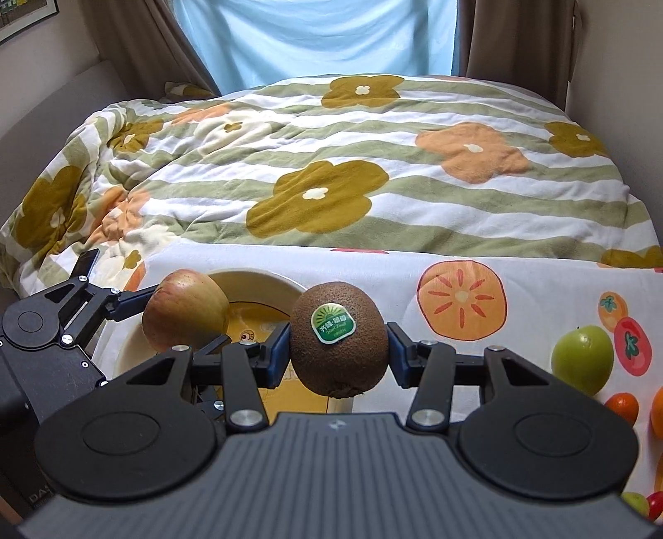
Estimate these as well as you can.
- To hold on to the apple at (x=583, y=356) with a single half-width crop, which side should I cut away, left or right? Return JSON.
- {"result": "left"}
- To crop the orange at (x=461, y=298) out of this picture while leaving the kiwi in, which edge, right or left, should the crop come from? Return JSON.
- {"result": "right"}
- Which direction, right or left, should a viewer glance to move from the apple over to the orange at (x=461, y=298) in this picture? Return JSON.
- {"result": "left"}
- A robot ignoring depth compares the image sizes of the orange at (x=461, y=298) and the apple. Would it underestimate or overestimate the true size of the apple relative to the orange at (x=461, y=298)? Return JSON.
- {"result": "overestimate"}
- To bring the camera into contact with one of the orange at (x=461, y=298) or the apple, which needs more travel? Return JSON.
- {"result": "the orange"}
